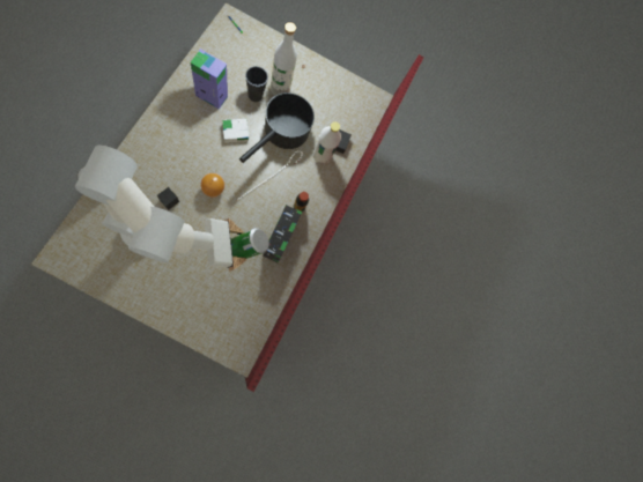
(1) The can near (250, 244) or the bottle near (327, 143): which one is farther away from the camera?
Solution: The bottle
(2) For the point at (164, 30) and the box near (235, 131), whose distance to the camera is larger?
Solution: The point at (164, 30)
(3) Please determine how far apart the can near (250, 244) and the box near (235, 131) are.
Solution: 1.9ft
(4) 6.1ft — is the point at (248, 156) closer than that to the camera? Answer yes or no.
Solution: Yes
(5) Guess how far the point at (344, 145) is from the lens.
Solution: 4.8ft
